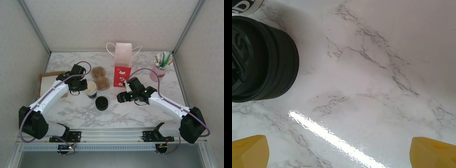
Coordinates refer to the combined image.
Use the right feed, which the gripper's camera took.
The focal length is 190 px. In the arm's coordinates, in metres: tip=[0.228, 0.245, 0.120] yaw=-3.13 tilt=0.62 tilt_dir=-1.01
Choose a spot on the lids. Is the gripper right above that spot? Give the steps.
Lids: at (247, 57)
Where the gripper would land: (377, 115)
Gap right in the picture ≈ -0.106 m
Gap up in the picture ≈ 0.056 m
Picture right, in the arm's axes = (cos(yaw), sin(yaw)) = (cos(-3.13), sin(-3.13)) = (-1.000, -0.012)
Picture up, in the arm's axes = (-sin(yaw), cos(yaw)) = (0.012, -1.000)
Move = gap right × picture right + gap up × picture up = -0.106 × (-1.000, -0.012) + 0.056 × (0.012, -1.000) = (0.107, -0.055) m
Target = tip + move = (0.228, 0.245) + (0.107, -0.055) = (0.335, 0.190) m
Distance to move = √(0.107² + (-0.055)²) = 0.120 m
Lined up (within 0.02 m)? 0.120 ≥ 0.02, so no
